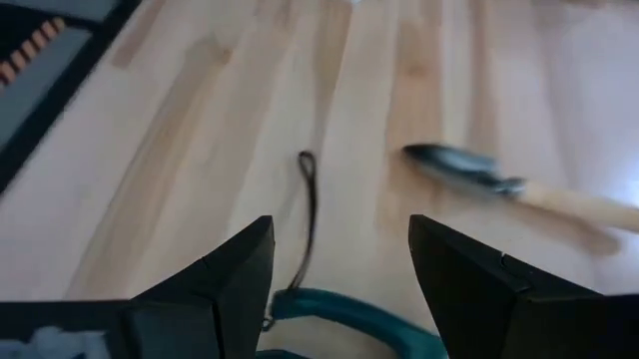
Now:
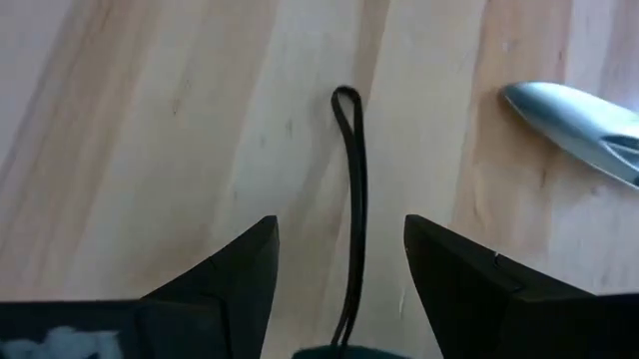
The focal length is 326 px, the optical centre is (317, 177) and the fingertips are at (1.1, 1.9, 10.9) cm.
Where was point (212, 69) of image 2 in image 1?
[227, 144]
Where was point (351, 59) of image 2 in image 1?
[309, 135]
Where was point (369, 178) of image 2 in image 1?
[321, 204]
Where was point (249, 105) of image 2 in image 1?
[248, 163]
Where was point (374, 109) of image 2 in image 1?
[324, 163]
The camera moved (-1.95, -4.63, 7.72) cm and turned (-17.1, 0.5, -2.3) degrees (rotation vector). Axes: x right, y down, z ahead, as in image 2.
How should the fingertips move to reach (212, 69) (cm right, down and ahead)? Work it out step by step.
Same point in image 1: (227, 144)
Lens distortion: small
Without the rotation = (227, 144) rotated by (17.1, -0.5, 2.3) degrees = (220, 35)
Parallax in y = 35 - 69 = -34 px
Pixels from centre = 35 - 177 = -142 px
Depth = (focal length * move down - pixels from centre * move ahead) / parallax = (326 * (-4.63) - (-142) * 7.72) / (-34) = (-1509.38 - (-1096.24)) / (-34) = -413.14 / (-34) = 12.2 cm
Right of the camera = (x - centre x) * depth / focal length = (212 - 317) * 12.2 / 326 = -3.9 cm
Down from the camera = (y - centre y) * depth / focal length = (69 - 177) * 12.2 / 326 = -4.0 cm
Offset = (right, down, depth) - fingertips = (-3.9, -4.0, 12.2) - (1.1, 1.9, 10.9) = (-5.0, -5.9, 1.3) cm
Between the fingers? no
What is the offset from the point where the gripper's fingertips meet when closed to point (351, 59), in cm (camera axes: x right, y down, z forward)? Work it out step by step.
Same point in image 1: (309, 135)
Lens distortion: small
Without the rotation = (309, 135) rotated by (17.1, -0.5, 2.3) degrees = (309, 28)
Parallax in x = 309 - 351 = -42 px
Pixels from centre = 309 - 317 = -8 px
Depth = (focal length * move right - pixels from centre * move ahead) / parallax = (326 * (-1.95) - (-8) * 7.72) / (-42) = (-635.7 - (-61.76)) / (-42) = -573.94 / (-42) = 13.7 cm
Right of the camera = (x - centre x) * depth / focal length = (351 - 317) * 13.7 / 326 = 1.4 cm
Down from the camera = (y - centre y) * depth / focal length = (59 - 177) * 13.7 / 326 = -5.0 cm
Offset = (right, down, depth) - fingertips = (1.4, -5.0, 13.7) - (1.1, 1.9, 10.9) = (0.3, -6.9, 2.8) cm
Between the fingers? no
